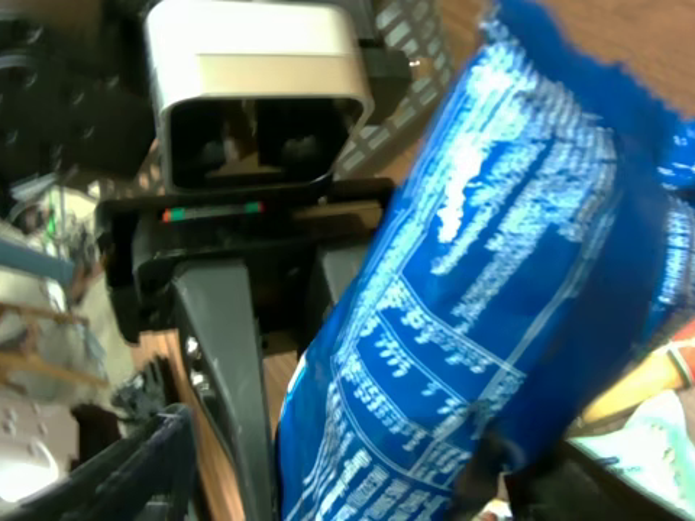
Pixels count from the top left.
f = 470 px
For the spot at x=291, y=86 and the spot at x=466, y=427, how much farther from the camera is the first?
1) 2.7 cm 2) 1.4 cm
1
